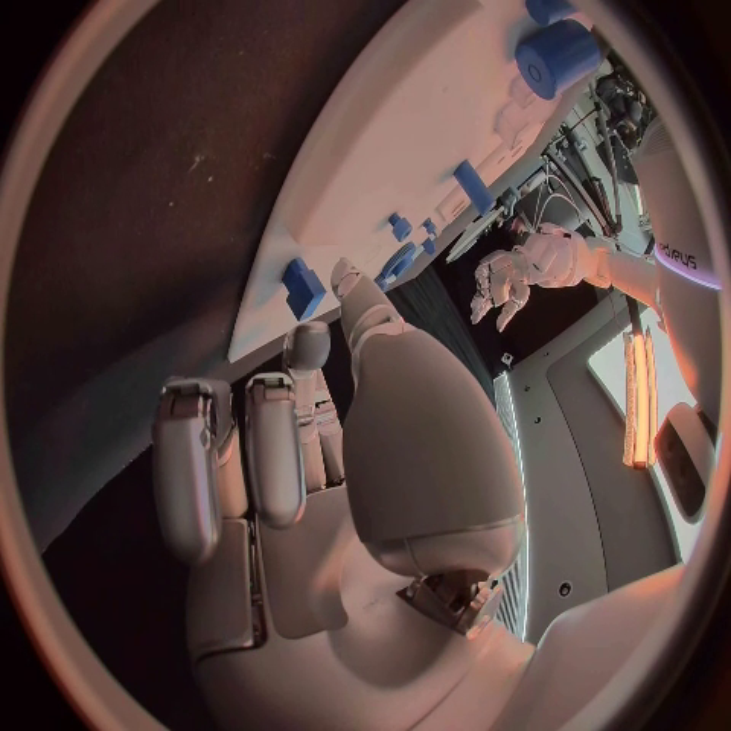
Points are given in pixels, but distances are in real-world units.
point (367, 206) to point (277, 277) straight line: 6 cm
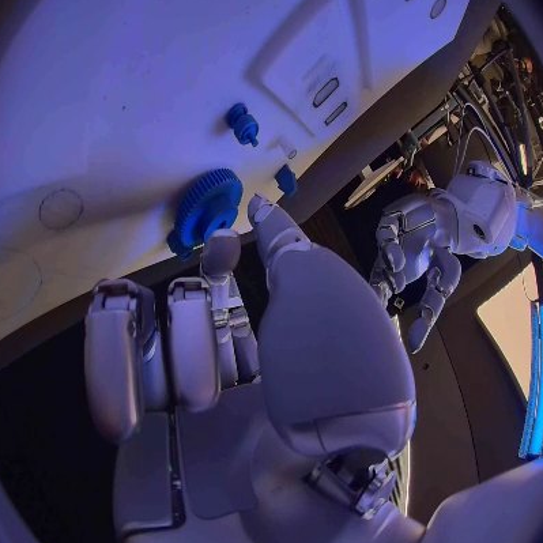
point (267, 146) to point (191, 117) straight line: 7 cm
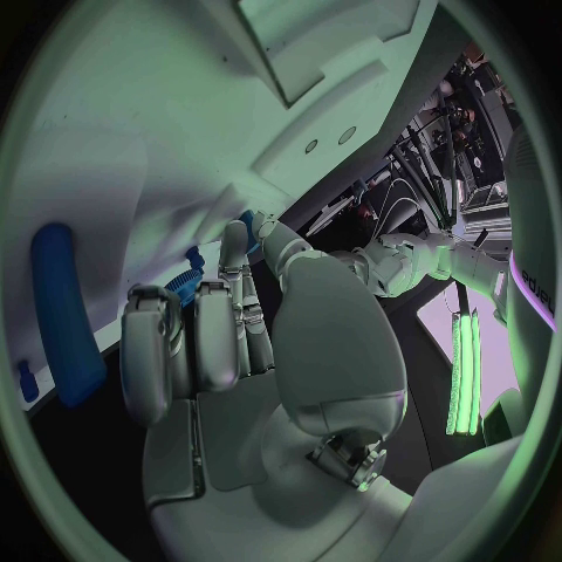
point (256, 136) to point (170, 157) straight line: 5 cm
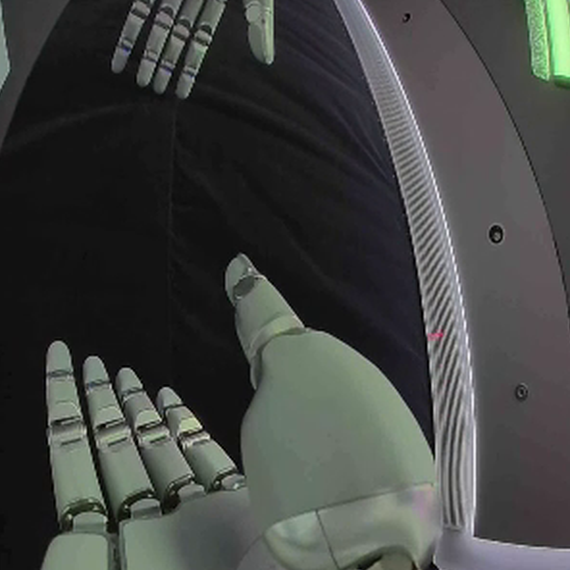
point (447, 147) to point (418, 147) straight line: 17 cm
